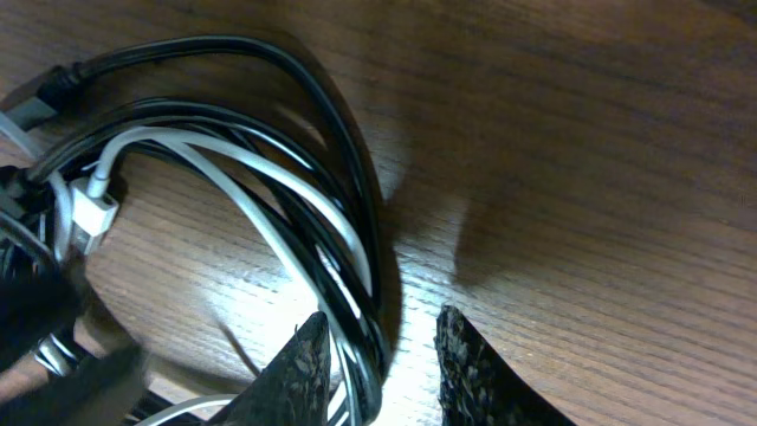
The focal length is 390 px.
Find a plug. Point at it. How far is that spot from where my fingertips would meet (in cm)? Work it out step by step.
Where the fingertips would meet: at (374, 352), depth: about 9.5 cm
Plug: at (96, 211), depth: about 11.5 cm
Forward = object depth - fingertip depth = 11.5 - 9.5 = 2.0 cm
Right of the fingertips: about -8.4 cm
Down from the fingertips: about -3.5 cm
Straight-line distance = sqrt(forward^2 + right^2 + down^2) = sqrt(2.0^2 + (-8.4)^2 + (-3.5)^2) = 9.3 cm
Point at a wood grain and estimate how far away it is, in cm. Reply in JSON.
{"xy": [556, 113], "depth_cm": 8.9}
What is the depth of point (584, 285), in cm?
10.1
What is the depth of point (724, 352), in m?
0.099
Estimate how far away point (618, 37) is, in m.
0.082
